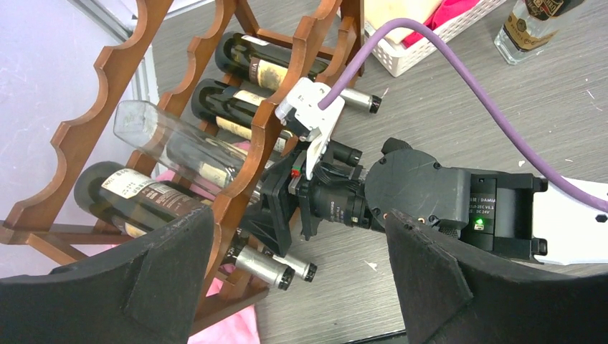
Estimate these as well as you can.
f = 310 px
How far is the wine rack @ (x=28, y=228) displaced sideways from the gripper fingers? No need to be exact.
left by 0.29 m
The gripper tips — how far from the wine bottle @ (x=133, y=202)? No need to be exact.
approx. 0.29 m
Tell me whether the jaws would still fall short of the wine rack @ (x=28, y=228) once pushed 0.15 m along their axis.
no
